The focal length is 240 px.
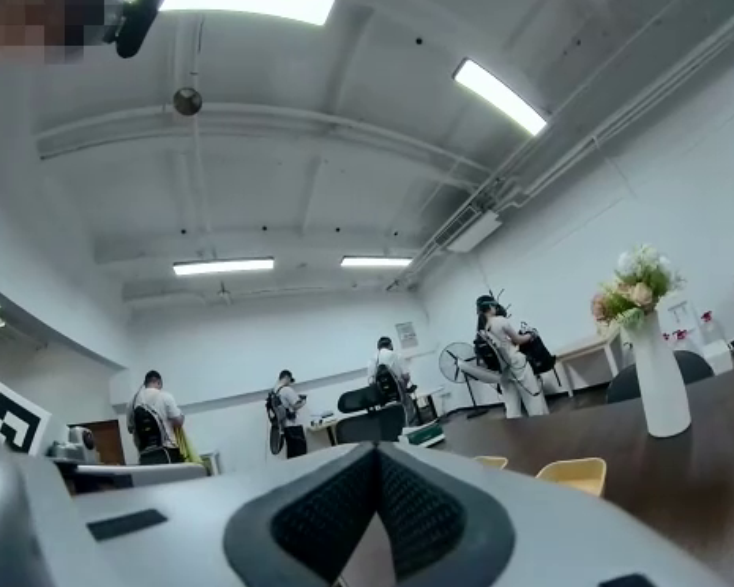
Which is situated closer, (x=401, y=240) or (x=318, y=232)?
(x=318, y=232)

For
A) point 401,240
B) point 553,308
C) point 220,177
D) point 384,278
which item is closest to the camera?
point 220,177

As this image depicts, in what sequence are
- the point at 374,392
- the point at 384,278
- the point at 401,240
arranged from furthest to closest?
1. the point at 384,278
2. the point at 401,240
3. the point at 374,392

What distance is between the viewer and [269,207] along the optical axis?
9.413 feet

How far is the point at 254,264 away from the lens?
2698mm

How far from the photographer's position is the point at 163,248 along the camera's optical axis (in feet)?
8.534

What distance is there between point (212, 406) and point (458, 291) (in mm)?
4557

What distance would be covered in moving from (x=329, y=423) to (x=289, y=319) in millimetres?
1819

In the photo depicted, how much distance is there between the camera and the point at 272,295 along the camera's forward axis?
3.988 metres

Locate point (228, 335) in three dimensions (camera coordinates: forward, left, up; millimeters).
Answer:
(3402, 2166, -603)

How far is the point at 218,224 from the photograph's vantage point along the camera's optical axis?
2812mm

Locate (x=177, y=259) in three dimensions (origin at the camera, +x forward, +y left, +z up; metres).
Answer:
(2.652, 2.419, 0.494)

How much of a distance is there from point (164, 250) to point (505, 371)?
4.153 metres

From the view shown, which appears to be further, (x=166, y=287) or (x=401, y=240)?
(x=401, y=240)

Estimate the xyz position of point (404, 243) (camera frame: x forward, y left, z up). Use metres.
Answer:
(4.201, -0.665, 0.891)

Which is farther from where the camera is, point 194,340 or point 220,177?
point 194,340

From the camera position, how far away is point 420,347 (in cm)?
475.1

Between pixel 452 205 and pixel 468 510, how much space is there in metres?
4.220

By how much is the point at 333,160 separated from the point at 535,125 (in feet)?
6.909

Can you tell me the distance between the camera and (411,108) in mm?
2253

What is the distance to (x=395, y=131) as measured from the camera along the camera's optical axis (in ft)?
8.116

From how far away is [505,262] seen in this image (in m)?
3.475

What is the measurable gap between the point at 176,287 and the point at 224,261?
148.5cm
